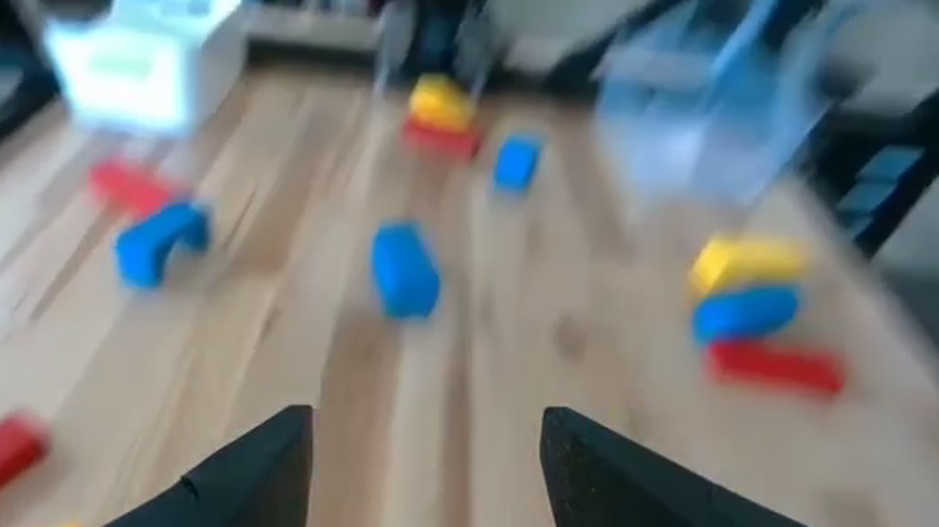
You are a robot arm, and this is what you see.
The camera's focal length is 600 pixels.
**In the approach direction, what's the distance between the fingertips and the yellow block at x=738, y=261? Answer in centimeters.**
~32.2 centimeters

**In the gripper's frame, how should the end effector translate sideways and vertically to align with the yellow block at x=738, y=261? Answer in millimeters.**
243 millimeters right, then 42 millimeters down

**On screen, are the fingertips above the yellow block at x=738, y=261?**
no

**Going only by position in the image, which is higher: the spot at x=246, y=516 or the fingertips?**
the fingertips

